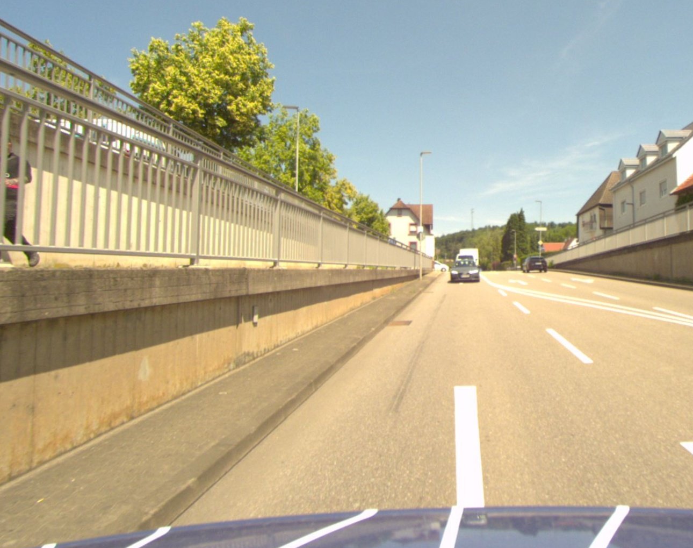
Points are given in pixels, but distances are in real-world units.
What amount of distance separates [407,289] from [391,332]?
11.8 metres

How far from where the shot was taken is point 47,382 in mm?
3953

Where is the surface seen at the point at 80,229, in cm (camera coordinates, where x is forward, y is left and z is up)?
(437, 197, 35)

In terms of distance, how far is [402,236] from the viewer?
241 feet

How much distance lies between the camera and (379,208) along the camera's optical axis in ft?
184

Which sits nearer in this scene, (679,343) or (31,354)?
(31,354)

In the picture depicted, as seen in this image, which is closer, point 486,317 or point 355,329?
point 355,329

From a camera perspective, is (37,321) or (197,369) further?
(197,369)

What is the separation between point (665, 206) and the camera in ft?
110

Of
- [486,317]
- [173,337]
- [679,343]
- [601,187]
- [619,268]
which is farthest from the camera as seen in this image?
[601,187]

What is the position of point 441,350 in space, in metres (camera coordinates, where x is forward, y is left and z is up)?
(8.66, -1.77, -1.37)

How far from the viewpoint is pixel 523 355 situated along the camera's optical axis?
775 cm

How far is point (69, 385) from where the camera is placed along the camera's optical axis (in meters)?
4.14

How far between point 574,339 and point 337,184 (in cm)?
3474

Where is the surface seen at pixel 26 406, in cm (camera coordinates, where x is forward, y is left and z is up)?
(378, 200, -86)

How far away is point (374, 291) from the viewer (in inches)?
636

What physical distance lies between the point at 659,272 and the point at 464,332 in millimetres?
16703

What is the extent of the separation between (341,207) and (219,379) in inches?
1546

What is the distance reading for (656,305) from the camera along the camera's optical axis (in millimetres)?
13102

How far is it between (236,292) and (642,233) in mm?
24320

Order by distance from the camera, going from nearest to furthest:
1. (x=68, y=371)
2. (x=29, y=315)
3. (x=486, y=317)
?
(x=29, y=315) → (x=68, y=371) → (x=486, y=317)

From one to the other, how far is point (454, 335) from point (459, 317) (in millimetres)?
3093

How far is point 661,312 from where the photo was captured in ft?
37.9
